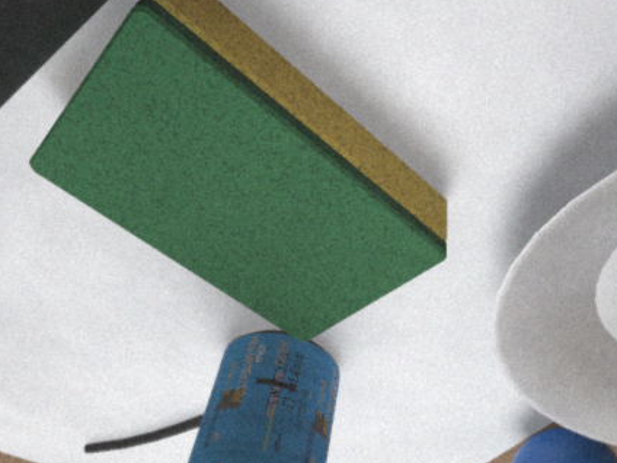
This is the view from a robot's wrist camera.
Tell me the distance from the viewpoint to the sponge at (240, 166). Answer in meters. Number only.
0.166
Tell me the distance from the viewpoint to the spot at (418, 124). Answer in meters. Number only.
0.178
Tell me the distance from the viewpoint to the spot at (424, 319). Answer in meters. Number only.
0.238
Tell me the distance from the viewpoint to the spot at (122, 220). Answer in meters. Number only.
0.189
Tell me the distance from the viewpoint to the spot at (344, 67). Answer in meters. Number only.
0.170
